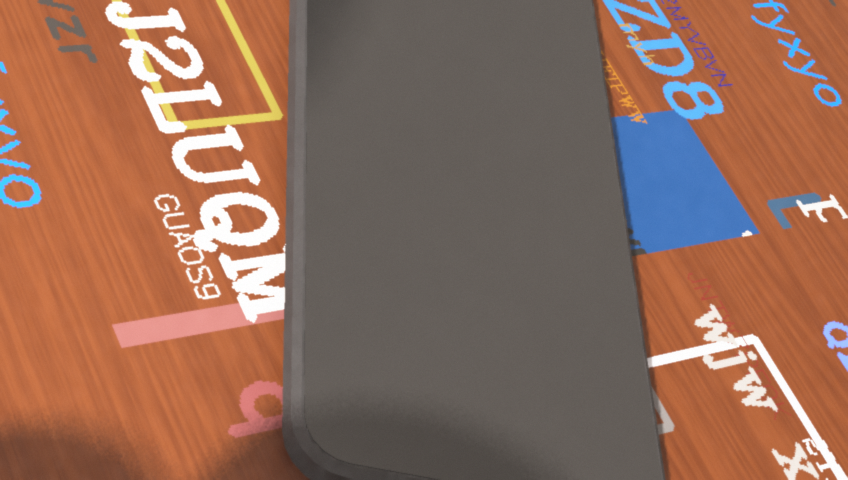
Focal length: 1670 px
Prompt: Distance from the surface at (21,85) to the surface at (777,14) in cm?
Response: 22

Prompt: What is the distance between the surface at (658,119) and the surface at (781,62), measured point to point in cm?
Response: 5

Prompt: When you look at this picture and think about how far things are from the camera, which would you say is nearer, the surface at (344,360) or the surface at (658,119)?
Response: surface at (344,360)

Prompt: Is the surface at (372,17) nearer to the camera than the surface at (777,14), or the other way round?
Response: surface at (372,17)

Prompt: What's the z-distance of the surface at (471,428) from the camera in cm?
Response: 31

